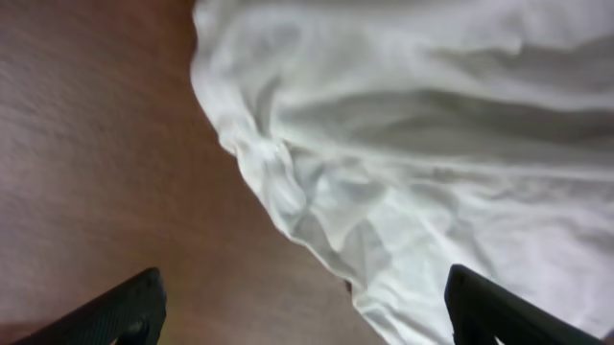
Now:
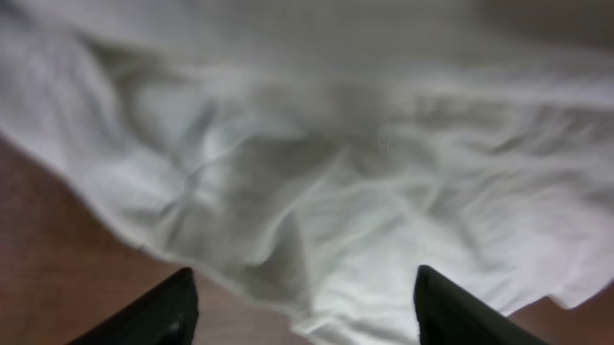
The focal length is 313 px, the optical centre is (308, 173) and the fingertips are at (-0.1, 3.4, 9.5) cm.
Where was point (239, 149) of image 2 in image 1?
[334, 187]
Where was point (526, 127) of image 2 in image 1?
[514, 185]
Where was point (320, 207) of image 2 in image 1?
[376, 223]
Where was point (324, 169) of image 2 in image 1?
[379, 200]
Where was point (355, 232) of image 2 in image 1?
[398, 242]
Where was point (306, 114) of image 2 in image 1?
[370, 171]
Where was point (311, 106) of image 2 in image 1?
[372, 168]
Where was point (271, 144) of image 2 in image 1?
[351, 185]
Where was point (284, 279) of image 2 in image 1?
[351, 266]
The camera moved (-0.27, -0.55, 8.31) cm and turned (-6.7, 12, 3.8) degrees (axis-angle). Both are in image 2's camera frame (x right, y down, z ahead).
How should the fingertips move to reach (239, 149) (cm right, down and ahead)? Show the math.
Same point in image 1: (334, 187)
Lens distortion: small
Corrected for the turn = (334, 187) rotated by (6.7, -12, -3.8) degrees = (268, 151)
Disparity in x = 268 - 239 = 29 px
Pixels from centre = 268 - 308 = -40 px
Depth = (focal length · move right - pixels from centre · move ahead) / disparity = (313 · (-0.27) - (-40) · 8.31) / 29 = (-84.51 - (-332.4)) / 29 = 247.89 / 29 = 8.5 cm
Right of the camera = (x - centre x) · depth / focal length = (239 - 308) · 8.5 / 313 = -1.9 cm
Down from the camera = (y - centre y) · depth / focal length = (149 - 173) · 8.5 / 313 = -0.7 cm
Offset = (right, down, depth) - fingertips = (-1.9, -0.7, 8.5) - (-0.1, 3.4, 9.5) = (-1.8, -4.1, -1.0) cm
Between the fingers? no
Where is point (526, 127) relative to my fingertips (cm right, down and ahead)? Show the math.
Same point in image 1: (514, 185)
Lens distortion: small
Corrected for the turn = (514, 185) rotated by (6.7, -12, -3.8) degrees = (430, 139)
Disparity in x = 430 - 526 = -96 px
Pixels from centre = 430 - 308 = 122 px
Depth = (focal length · move right - pixels from centre · move ahead) / disparity = (313 · (-0.27) - 122 · 8.31) / (-96) = (-84.51 - 1013.82) / (-96) = -1098.33 / (-96) = 11.4 cm
Right of the camera = (x - centre x) · depth / focal length = (526 - 308) · 11.4 / 313 = 7.9 cm
Down from the camera = (y - centre y) · depth / focal length = (127 - 173) · 11.4 / 313 = -1.7 cm
Offset = (right, down, depth) - fingertips = (7.9, -1.7, 11.4) - (-0.1, 3.4, 9.5) = (8.0, -5.1, 1.9) cm
Between the fingers? no
